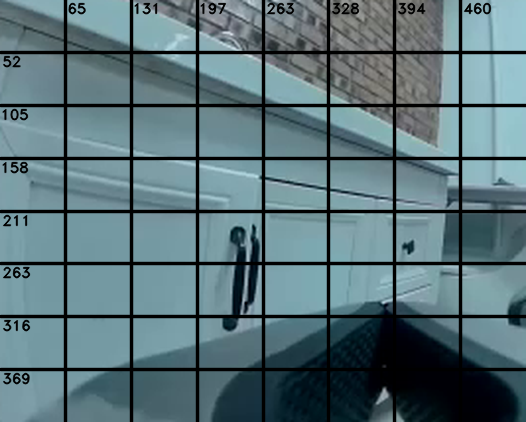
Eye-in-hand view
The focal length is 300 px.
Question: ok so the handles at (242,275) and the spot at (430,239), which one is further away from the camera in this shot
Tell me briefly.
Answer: The spot at (430,239) is further away.

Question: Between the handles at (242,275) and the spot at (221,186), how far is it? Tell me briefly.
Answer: They're about 12.1 cm apart.

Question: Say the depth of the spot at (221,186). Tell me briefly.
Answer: Around 41.5 cm.

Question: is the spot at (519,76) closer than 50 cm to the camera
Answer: no

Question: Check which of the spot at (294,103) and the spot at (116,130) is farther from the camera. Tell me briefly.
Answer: The spot at (294,103) is farther.

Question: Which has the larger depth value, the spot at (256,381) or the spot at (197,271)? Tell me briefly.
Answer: That would be the spot at (197,271).

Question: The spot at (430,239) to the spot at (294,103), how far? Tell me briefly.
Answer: It's about 53.2 cm.

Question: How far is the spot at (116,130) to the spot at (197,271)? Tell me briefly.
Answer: It comes to 19.4 cm.

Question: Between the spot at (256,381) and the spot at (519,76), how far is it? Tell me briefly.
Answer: Best guess: 180.7 cm.

